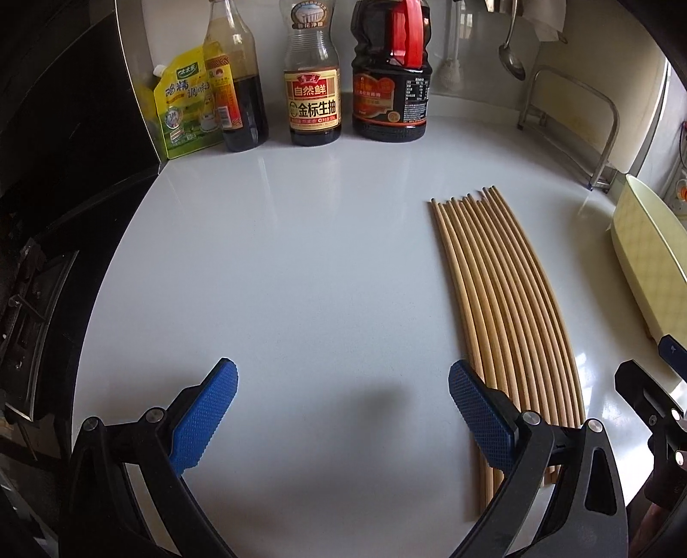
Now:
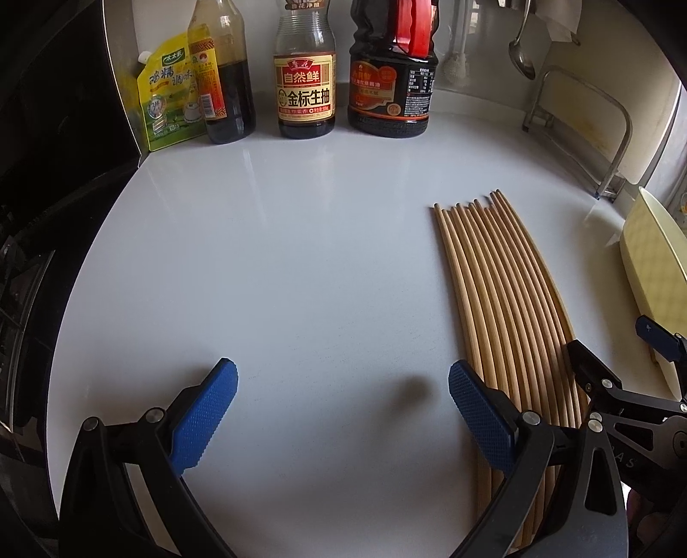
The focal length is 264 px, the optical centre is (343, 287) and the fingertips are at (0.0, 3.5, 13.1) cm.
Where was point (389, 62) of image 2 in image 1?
[387, 74]
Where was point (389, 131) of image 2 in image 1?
[390, 136]
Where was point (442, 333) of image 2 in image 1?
[442, 331]
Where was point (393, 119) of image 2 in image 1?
[394, 125]
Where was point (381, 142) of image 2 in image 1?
[383, 147]
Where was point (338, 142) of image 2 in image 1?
[344, 148]
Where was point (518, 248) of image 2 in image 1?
[511, 241]
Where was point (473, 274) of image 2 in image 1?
[470, 269]
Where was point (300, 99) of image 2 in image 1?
[309, 110]
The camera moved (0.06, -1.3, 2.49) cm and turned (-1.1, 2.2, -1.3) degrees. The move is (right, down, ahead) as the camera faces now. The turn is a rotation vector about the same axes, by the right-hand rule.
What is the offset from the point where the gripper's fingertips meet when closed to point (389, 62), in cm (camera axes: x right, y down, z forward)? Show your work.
Same point in image 1: (387, 74)
Lens distortion: too large to triangulate
Estimated depth ≈ 18.7 cm
Right of the camera ≈ 4.5 cm
Down from the camera ≈ -22.3 cm
From the fingertips = (right, down, depth) - fingertips = (4.5, -22.3, 18.7) - (0.0, 3.5, 13.1) = (4.5, -25.8, 5.6) cm
Between the fingers? no
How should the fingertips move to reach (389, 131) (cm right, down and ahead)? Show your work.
Same point in image 1: (390, 136)
Lens distortion: too large to triangulate
Estimated depth ≈ 25.4 cm
Right of the camera ≈ 5.1 cm
Down from the camera ≈ -17.4 cm
From the fingertips = (right, down, depth) - fingertips = (5.1, -17.4, 25.4) - (0.0, 3.5, 13.1) = (5.1, -20.9, 12.3) cm
Between the fingers? no
